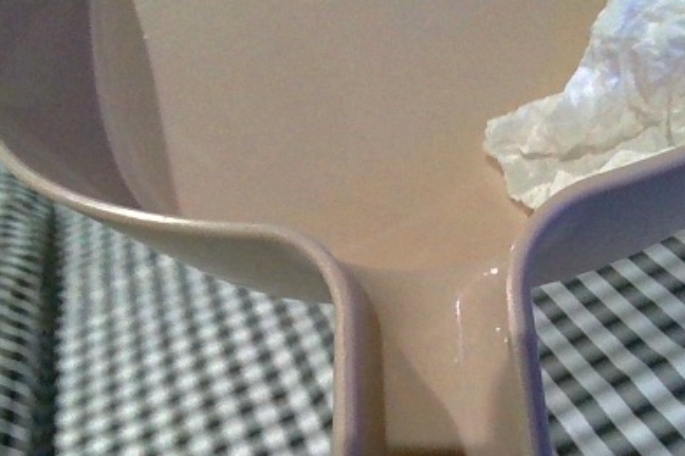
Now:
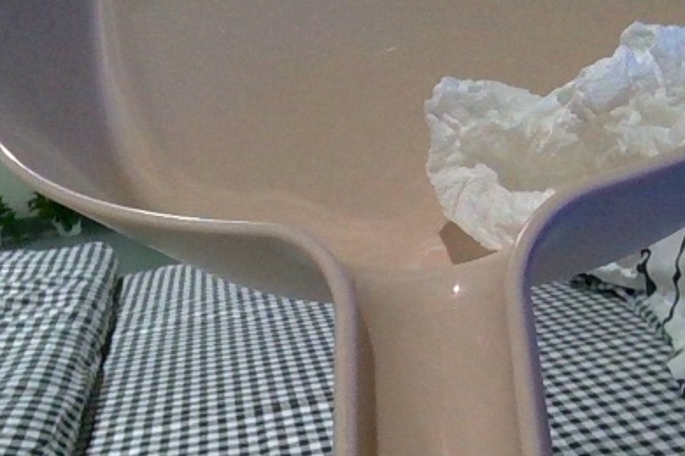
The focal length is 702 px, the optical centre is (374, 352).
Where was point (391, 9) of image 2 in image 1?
out of view
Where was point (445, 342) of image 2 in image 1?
moved
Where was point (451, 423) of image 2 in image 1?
moved
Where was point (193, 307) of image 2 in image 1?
hidden
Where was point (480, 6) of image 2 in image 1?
out of view
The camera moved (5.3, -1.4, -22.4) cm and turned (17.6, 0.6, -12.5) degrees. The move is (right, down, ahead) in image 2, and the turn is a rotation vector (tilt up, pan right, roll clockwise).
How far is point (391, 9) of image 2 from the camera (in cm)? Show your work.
In image 1: out of view, so can't triangulate
Depth by eye ≈ 19.4 cm
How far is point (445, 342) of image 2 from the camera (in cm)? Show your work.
In image 1: it moved, so can't triangulate
Depth by eye ≈ 9.9 cm
